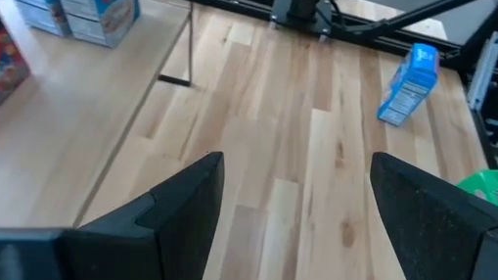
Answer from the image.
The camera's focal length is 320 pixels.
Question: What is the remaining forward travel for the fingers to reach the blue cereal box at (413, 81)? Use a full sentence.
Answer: For the fingertips to be even with the blue cereal box at (413, 81), the arm must advance 0.371 meters.

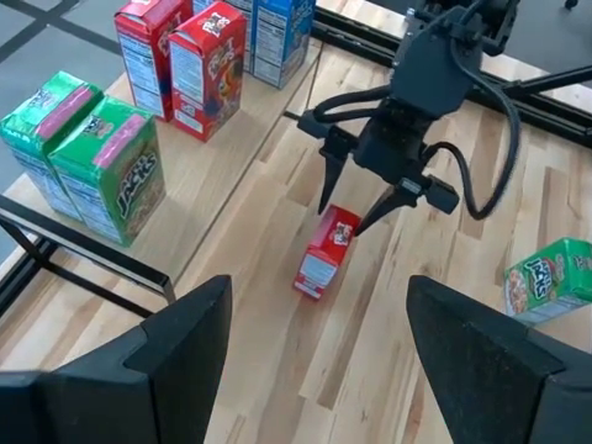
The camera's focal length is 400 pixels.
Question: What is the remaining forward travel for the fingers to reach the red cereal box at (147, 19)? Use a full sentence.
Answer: For the fingertips to be even with the red cereal box at (147, 19), the arm must advance 0.304 meters.

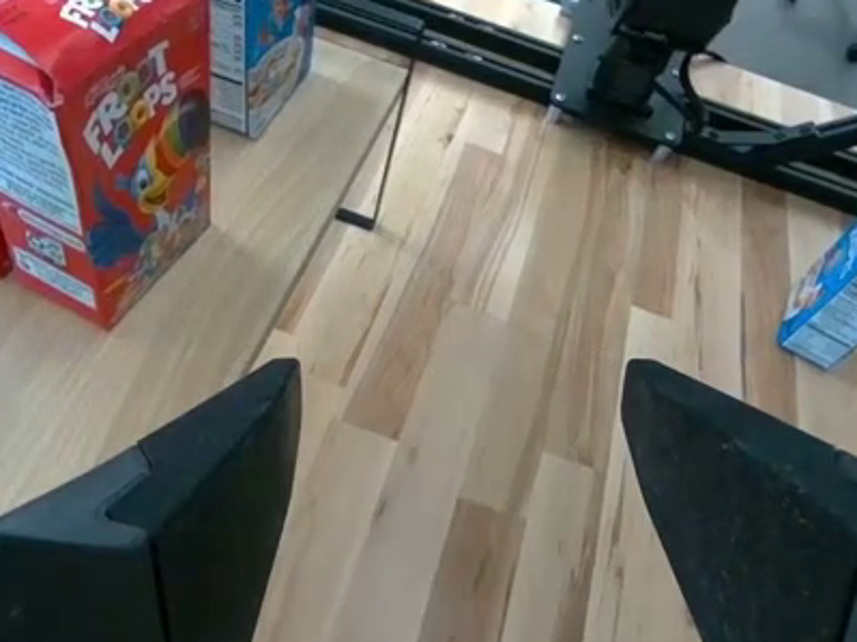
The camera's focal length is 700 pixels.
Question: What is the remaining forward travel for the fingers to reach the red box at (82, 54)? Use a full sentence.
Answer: For the fingertips to be even with the red box at (82, 54), the arm must advance 0.107 meters.

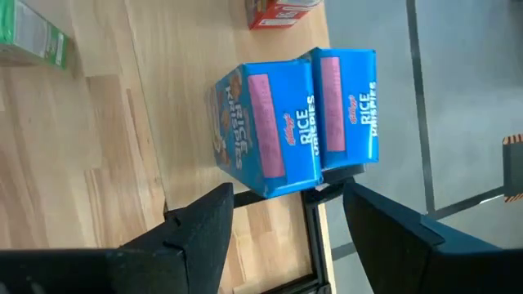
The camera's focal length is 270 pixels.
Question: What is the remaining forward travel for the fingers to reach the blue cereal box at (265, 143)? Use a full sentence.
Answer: For the fingertips to be even with the blue cereal box at (265, 143), the arm must advance 0.033 meters.

